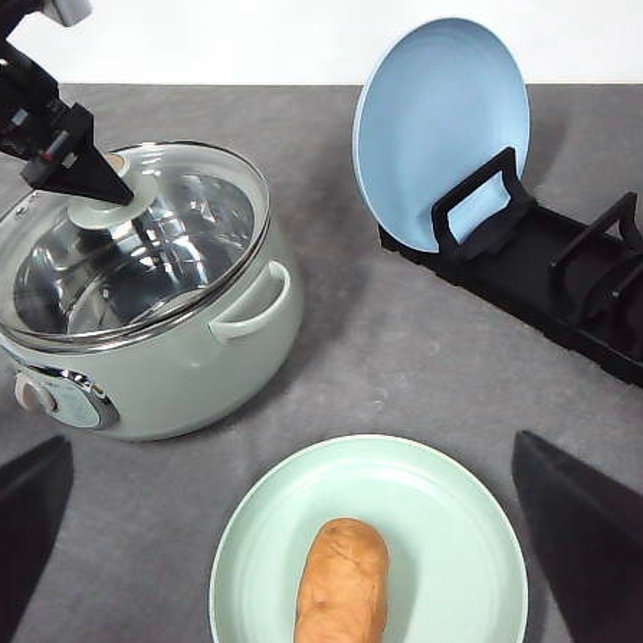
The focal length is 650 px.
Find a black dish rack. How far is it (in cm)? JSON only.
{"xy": [597, 301], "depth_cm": 52.2}
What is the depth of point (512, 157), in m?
0.597
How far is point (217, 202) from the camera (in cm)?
58.8
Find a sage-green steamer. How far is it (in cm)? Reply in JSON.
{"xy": [194, 360], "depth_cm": 46.6}
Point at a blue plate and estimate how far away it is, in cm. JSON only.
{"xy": [443, 114], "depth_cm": 59.4}
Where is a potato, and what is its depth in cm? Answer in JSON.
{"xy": [343, 581], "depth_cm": 38.4}
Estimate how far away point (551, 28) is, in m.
0.741
